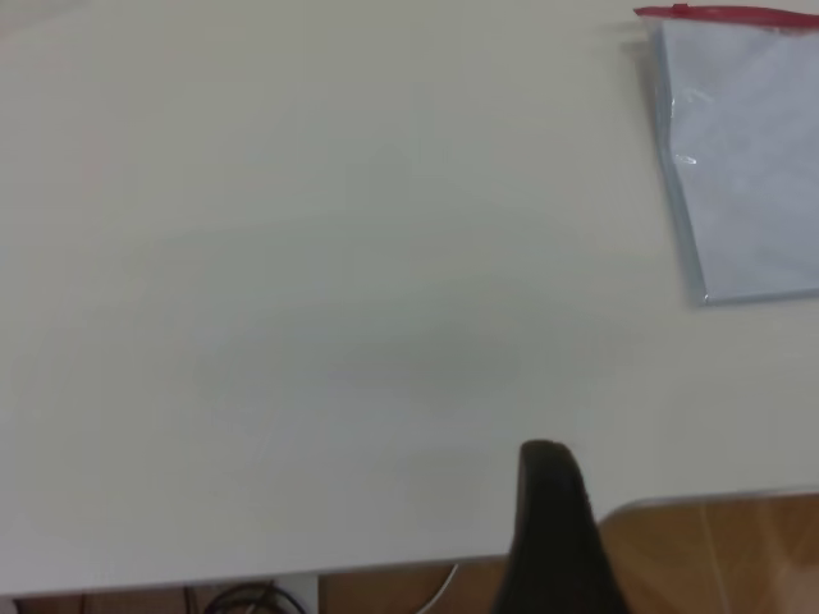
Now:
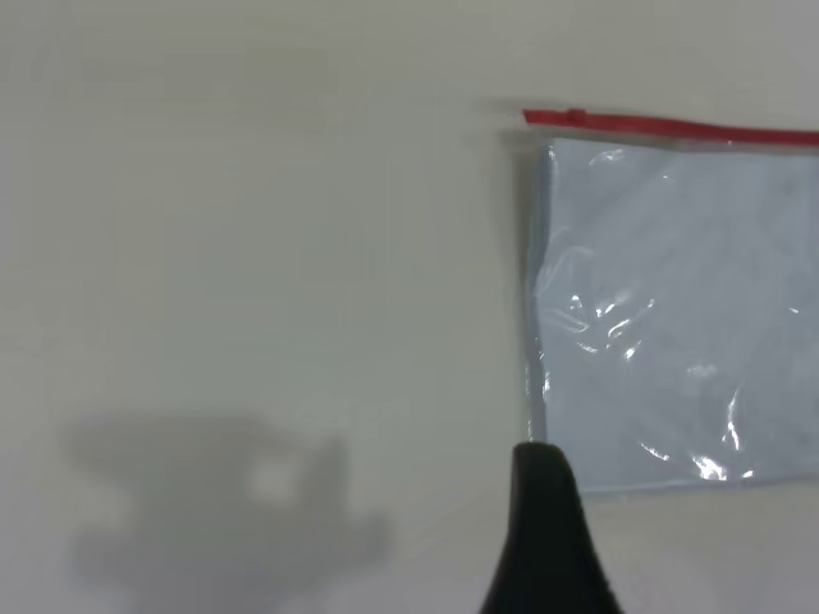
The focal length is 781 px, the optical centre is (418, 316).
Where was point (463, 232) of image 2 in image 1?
[598, 110]
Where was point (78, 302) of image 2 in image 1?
[305, 177]
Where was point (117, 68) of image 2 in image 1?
[326, 36]
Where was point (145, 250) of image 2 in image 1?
[350, 142]
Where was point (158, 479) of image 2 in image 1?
[367, 289]
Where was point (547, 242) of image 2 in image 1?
[671, 105]
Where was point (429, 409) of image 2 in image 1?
[583, 236]
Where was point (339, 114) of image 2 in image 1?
[488, 44]
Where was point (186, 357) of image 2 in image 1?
[383, 208]
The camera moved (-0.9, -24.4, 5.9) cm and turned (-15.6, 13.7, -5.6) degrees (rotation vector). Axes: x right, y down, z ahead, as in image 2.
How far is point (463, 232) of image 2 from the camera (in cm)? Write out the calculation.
Match in image 1: (598, 110)
Lens distortion: small
Corrected for the turn = (598, 110) rotated by (15.6, -13.7, 5.6) degrees = (449, -120)
Disparity in y = -120 − 232 = -352 px
Pixels from centre = -120 − 316 = -436 px
Depth = (focal length × move down − pixels from centre × move ahead) ÷ disparity = (781 × (-24.4) − (-436) × 5.9) ÷ (-352) = (-19056.4 − (-2572.4)) ÷ (-352) = -16484 ÷ (-352) = 46.8 cm
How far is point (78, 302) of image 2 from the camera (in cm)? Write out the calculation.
Match in image 1: (305, 177)
Lens distortion: small
Corrected for the turn = (305, 177) rotated by (15.6, -13.7, 5.6) degrees = (109, -102)
Disparity in y = -102 − 302 = -404 px
Pixels from centre = -102 − 316 = -418 px
Depth = (focal length × move down − pixels from centre × move ahead) ÷ disparity = (781 × (-24.4) − (-418) × 5.9) ÷ (-404) = (-19056.4 − (-2466.2)) ÷ (-404) = -16590.2 ÷ (-404) = 41.1 cm
